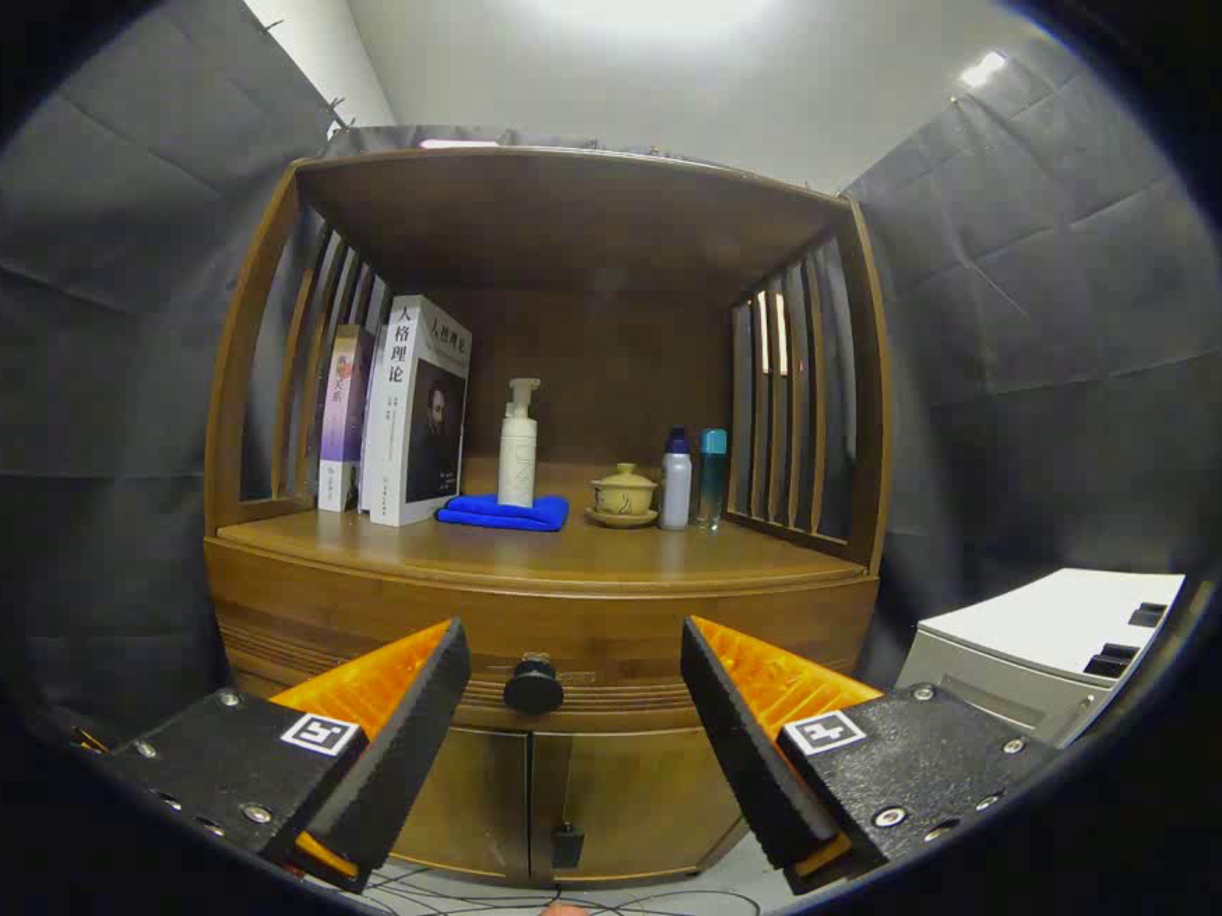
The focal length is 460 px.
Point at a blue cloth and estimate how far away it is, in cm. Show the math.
Pixel: (471, 508)
Edges: (437, 511), (567, 514)
Apparent span = sqrt((567 - 437)^2 + (514 - 511)^2) = 130 px
Actual span: about 14.4 cm
Depth = focal length * actual span / apparent span = 460 * 14.4 / 130 = 51.0 cm
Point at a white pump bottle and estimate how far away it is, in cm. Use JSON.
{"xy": [514, 429], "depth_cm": 54.0}
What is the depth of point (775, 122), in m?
1.614
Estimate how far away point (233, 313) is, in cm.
28.4
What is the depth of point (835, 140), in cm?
144.9
